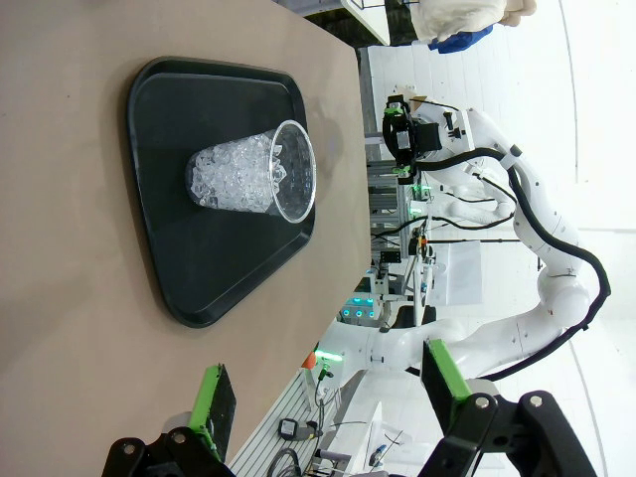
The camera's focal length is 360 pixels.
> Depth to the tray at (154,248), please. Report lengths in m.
0.29 m
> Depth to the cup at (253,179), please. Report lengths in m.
0.30 m
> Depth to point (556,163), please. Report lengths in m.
3.36 m
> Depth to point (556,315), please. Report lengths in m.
0.60 m
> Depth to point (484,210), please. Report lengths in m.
2.24 m
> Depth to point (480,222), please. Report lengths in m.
2.20 m
